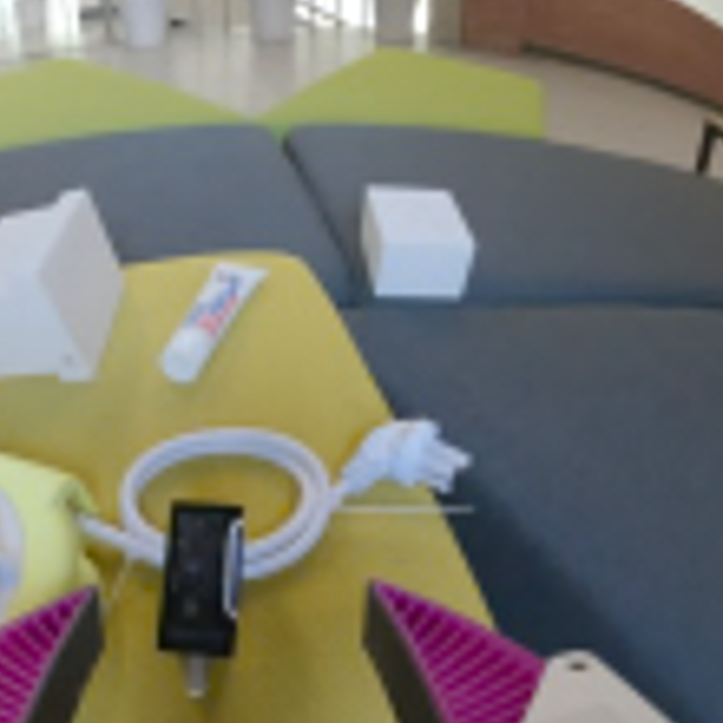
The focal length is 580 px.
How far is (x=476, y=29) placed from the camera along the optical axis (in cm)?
398.0

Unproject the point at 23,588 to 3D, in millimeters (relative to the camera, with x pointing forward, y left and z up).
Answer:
(170, 118, -84)

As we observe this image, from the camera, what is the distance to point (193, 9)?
3805 millimetres

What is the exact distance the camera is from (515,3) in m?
3.885

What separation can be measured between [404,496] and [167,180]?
50.3 cm

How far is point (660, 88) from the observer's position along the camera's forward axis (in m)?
4.878

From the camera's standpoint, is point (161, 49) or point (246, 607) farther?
point (161, 49)

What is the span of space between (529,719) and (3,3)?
5.872m

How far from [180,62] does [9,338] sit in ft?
10.503

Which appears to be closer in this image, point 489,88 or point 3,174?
point 3,174

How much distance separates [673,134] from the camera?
324.1cm

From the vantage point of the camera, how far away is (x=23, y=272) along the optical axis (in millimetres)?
258

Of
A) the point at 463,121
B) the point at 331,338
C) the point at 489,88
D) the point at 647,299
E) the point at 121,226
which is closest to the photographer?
the point at 331,338

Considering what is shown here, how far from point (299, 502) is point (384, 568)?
0.052 m

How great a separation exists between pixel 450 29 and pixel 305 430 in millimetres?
4731

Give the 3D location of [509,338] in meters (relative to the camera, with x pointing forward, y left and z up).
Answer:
(0.467, -0.124, 0.019)

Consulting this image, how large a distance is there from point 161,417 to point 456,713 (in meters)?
0.241

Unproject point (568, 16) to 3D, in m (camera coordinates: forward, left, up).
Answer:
(4.203, -2.074, 3.010)

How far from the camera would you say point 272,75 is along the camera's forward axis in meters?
2.690

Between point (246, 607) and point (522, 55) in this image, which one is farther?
point (522, 55)

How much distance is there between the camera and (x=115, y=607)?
0.689 ft

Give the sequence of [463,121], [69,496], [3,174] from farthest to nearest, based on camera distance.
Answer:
1. [463,121]
2. [3,174]
3. [69,496]

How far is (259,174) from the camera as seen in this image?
0.662 meters
